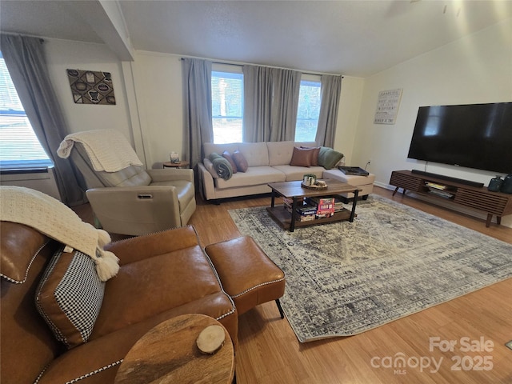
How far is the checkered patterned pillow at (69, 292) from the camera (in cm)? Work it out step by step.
Endpoints: (89, 257), (56, 338)
Real size ≈ 31.3 cm
Apparent size = √((89 − 56)² + (338 − 257)²) = 87 px
Focal length ≈ 200 px
Depth = focal length × real size ÷ apparent size = 200 × 31.3 ÷ 87 = 72.0 cm
